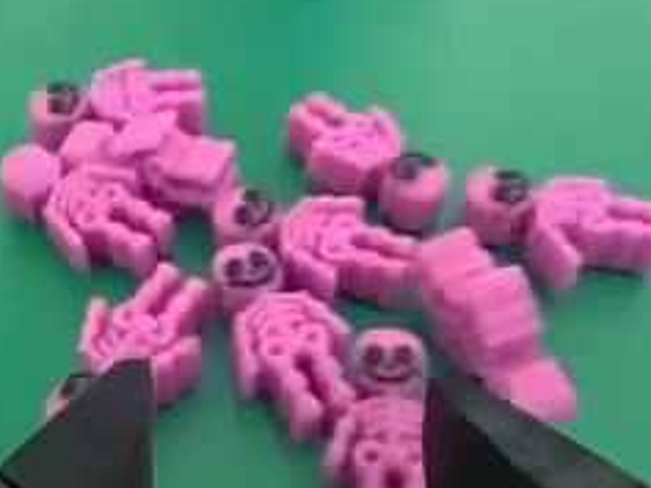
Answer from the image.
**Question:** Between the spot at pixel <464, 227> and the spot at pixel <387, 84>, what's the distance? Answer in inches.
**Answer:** Close to 2.3 in.

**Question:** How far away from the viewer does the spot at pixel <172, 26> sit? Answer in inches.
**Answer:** 8.3 in or so.

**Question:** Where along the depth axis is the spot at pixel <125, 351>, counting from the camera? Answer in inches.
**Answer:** 5.4 in or so.

